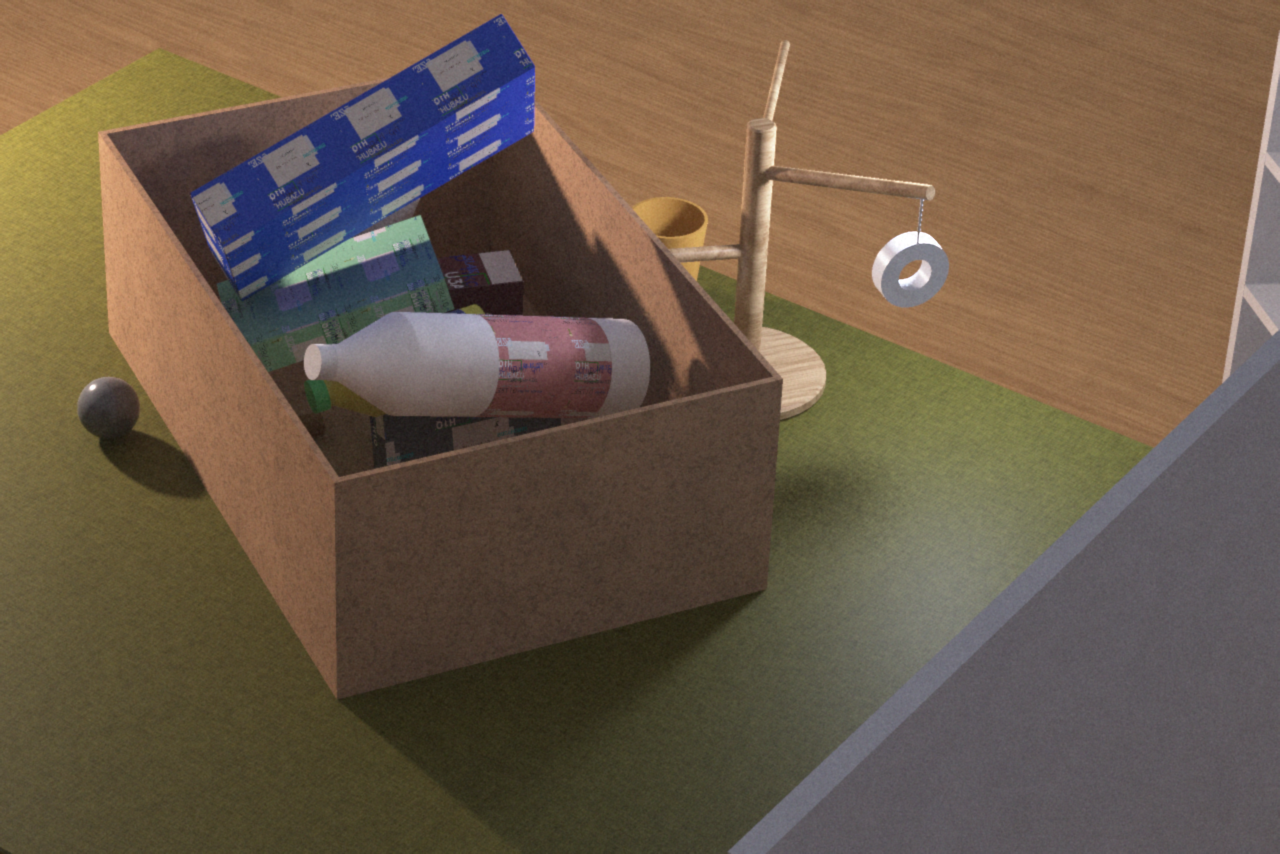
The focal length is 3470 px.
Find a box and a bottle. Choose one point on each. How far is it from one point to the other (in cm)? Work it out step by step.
Box: pixel (368, 157), depth ≈ 291.9 cm
Bottle: pixel (490, 365), depth ≈ 293.8 cm
Difference in the image plane ≈ 20.2 cm
Depth difference = 293.8 - 291.9 = 1.9 cm
Straight-line distance = √(difference in the image plane² + depth difference²) = √(20.2² + 1.9²) = 20.3 cm
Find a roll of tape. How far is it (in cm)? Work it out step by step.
Location: (918, 283)
Opposite edges: (882, 293), (938, 245)
Span in the image = √((938 - 882)² + (293 - 245)²) = 74 px
Actual span ≈ 6.6 cm
Distance = focal length × actual span / span in the image = 3470 × 6.6 / 74 = 309.5 cm
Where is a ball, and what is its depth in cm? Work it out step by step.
Location: (108, 407)
Opposite edges: (77, 408), (139, 408)
Span in the image = 139 - 77 = 62 px
Actual span ≈ 5.6 cm
Distance = focal length × actual span / span in the image = 3470 × 5.6 / 62 = 313.4 cm
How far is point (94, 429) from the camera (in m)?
3.142
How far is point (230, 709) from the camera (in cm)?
285.6
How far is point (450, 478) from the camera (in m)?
2.798
